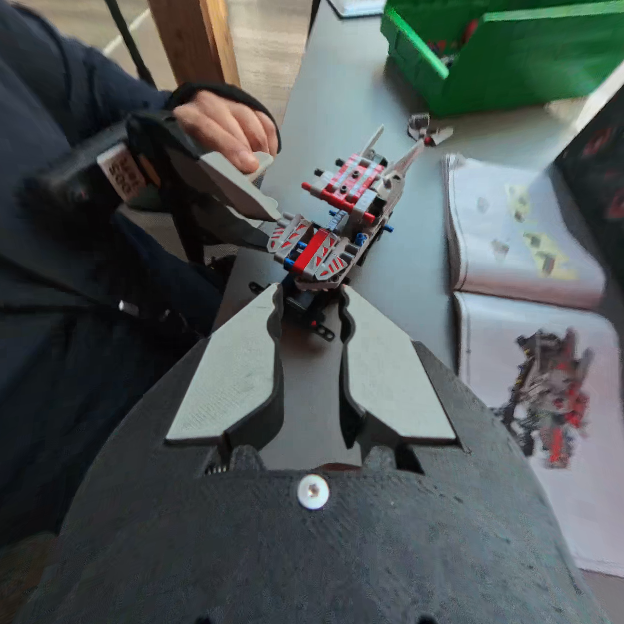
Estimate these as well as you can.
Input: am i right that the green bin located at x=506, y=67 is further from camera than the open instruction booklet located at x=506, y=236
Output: yes
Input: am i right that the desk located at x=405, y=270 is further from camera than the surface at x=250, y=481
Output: yes
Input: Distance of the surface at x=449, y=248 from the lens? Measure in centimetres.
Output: 27 centimetres
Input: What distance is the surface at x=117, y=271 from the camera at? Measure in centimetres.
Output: 24 centimetres
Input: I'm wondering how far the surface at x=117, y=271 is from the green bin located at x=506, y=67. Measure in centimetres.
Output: 50 centimetres
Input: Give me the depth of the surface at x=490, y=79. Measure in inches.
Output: 13 inches
